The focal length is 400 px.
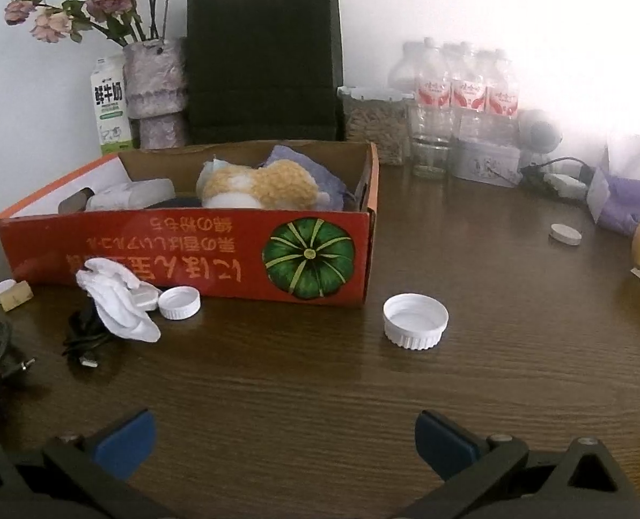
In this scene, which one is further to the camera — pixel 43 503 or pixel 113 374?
pixel 113 374

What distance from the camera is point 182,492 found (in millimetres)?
146

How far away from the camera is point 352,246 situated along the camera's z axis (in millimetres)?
249

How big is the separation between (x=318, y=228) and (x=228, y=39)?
20.01 inches

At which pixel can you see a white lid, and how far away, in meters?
(414, 320), 0.244 meters

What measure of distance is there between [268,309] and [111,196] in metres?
0.246

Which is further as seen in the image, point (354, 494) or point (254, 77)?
point (254, 77)

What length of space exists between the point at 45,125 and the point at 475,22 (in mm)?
1000

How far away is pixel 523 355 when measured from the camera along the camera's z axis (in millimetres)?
231

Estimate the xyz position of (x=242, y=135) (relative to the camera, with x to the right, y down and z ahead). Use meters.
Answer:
(-0.127, -0.214, 0.650)

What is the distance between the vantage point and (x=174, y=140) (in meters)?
0.697

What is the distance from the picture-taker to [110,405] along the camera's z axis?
18.8 centimetres

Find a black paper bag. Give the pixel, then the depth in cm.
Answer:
(264, 54), 58.3 cm

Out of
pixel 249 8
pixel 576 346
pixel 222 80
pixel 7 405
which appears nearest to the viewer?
pixel 7 405

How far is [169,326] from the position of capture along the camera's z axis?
0.254 m

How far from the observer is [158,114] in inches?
25.84

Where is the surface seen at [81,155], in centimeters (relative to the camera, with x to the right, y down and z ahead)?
(-57.9, -28.0, 84.1)

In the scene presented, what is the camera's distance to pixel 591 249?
0.391m

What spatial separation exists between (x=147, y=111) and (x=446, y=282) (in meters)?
0.605
